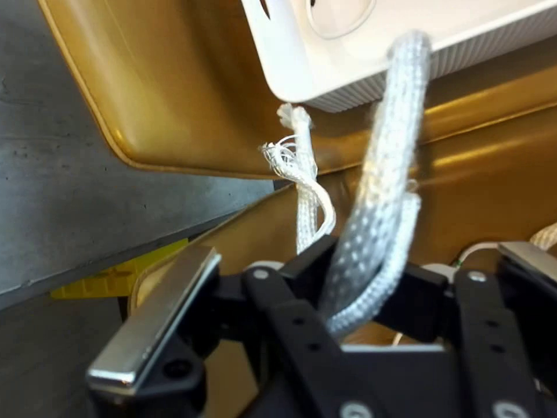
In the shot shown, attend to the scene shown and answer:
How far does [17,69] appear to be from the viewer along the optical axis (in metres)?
0.45

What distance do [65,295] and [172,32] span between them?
106.4 cm

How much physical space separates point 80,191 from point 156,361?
0.49m

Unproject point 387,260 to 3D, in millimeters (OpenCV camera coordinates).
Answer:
(35, 17, 138)

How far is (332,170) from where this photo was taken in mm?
494

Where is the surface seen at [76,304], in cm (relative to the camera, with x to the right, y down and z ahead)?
(-64.3, 30.5, 132.5)

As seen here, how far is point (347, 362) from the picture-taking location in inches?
3.23

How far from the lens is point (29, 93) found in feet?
1.53

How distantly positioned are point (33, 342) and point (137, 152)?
3.763 ft

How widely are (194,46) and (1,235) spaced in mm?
264

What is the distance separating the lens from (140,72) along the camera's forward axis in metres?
0.31

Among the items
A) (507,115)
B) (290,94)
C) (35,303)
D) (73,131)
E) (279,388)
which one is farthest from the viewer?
(35,303)

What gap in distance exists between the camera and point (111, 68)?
28.3 cm

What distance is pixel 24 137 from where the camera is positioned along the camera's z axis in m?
0.45

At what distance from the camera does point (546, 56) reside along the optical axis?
0.43 m

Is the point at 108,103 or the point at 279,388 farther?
the point at 108,103

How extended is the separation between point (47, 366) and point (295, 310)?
4.458ft

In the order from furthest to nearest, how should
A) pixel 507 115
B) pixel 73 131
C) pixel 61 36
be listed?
pixel 73 131
pixel 507 115
pixel 61 36

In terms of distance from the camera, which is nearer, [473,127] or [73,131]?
[473,127]

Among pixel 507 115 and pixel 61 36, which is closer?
pixel 61 36

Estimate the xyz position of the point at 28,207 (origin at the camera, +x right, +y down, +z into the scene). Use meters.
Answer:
(-0.268, -0.002, 0.442)

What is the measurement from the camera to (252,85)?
0.46 m

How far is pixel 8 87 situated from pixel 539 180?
562 mm
